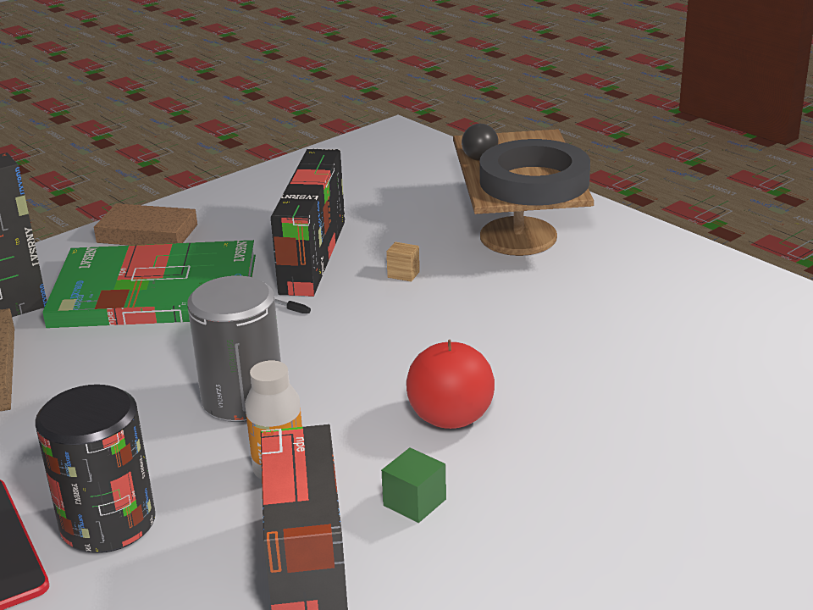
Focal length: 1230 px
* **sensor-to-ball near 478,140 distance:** 1.31 m.
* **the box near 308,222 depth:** 1.23 m.
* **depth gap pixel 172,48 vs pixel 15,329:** 3.66 m.
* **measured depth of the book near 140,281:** 1.27 m.
